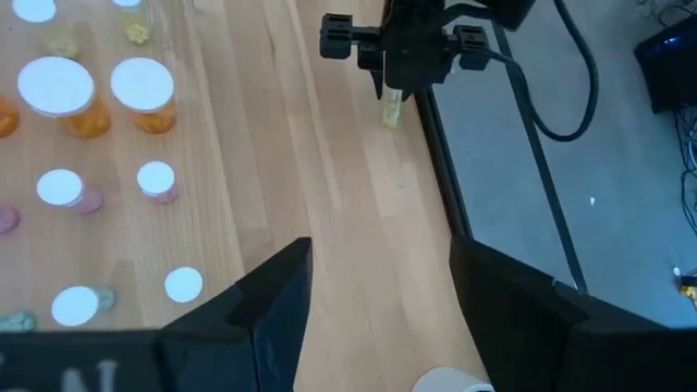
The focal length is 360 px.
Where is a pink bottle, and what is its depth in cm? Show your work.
Position in the image: (63, 192)
Edges: (64, 208), (76, 174)
Size in the image = √((76 − 64)² + (208 − 174)²) = 36 px
Physical size ≈ 2.6 cm
Depth = focal length × physical size ÷ size in the image = 360 × 2.6 ÷ 36 = 26.0 cm
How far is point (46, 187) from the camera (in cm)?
25.0
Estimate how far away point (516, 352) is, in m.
0.073
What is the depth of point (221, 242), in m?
0.342
